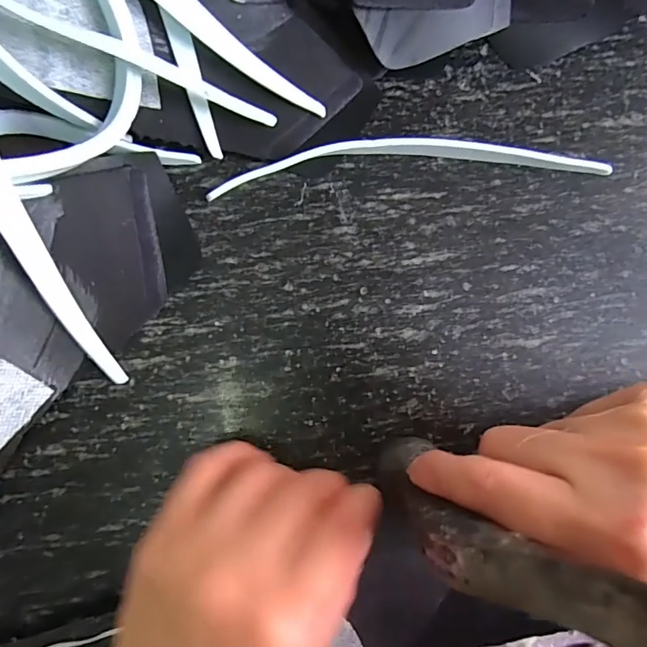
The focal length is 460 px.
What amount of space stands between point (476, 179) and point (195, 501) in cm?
20.6

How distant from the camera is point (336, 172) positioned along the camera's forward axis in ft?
0.778

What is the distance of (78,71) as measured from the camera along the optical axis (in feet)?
0.628

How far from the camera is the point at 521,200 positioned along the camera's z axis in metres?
0.244

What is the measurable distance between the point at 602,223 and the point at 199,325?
0.219m

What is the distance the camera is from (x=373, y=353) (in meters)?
0.228

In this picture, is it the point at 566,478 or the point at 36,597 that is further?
the point at 36,597

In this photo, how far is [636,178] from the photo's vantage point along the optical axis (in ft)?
0.826

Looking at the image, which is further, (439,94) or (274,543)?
(439,94)

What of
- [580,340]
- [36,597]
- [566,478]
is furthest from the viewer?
[580,340]

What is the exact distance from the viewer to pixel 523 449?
0.513 feet

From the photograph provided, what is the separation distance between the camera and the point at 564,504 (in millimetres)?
133

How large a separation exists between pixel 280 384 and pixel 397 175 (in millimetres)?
124

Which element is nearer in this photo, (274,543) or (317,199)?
(274,543)

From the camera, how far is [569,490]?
0.136 meters

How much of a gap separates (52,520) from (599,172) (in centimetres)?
32.6

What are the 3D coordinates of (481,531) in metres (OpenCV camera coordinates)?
(0.047, 0.062, 0.136)

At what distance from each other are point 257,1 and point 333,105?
0.057 meters

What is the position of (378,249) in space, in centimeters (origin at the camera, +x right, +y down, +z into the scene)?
(2.8, -3.8, 23.4)

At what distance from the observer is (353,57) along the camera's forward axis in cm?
23.8

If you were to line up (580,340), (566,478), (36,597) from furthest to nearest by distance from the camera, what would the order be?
(580,340)
(36,597)
(566,478)

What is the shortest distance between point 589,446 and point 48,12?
0.825 ft

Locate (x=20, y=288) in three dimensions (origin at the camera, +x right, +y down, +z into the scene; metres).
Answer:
(-0.132, -0.015, 0.200)
